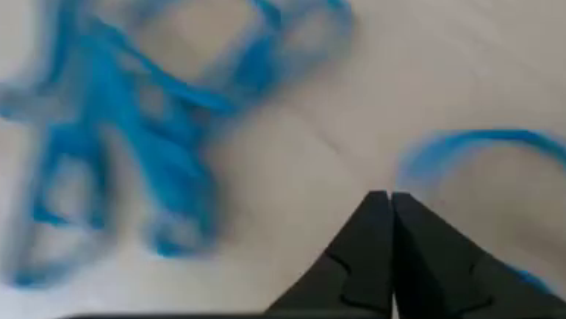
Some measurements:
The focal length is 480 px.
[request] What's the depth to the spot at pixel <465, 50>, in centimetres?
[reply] 13.2 cm
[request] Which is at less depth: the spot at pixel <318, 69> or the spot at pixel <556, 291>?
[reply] The spot at pixel <556, 291>
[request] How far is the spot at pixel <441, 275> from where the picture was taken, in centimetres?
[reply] 6.6 cm
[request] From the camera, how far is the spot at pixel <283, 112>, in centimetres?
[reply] 16.0 cm
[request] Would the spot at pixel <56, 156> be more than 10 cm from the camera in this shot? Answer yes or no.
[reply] Yes
